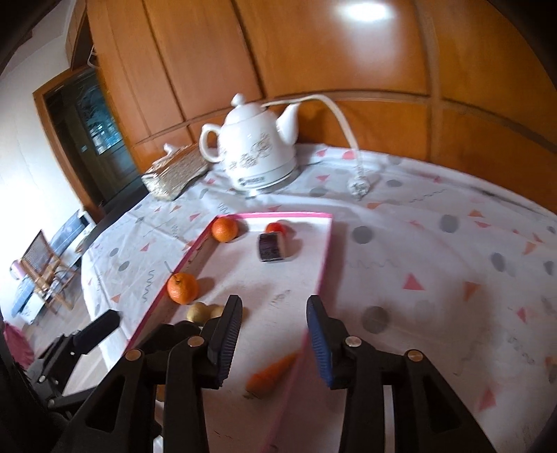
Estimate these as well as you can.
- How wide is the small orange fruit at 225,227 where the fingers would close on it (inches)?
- 1.6 inches
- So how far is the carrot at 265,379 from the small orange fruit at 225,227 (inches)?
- 8.5 inches
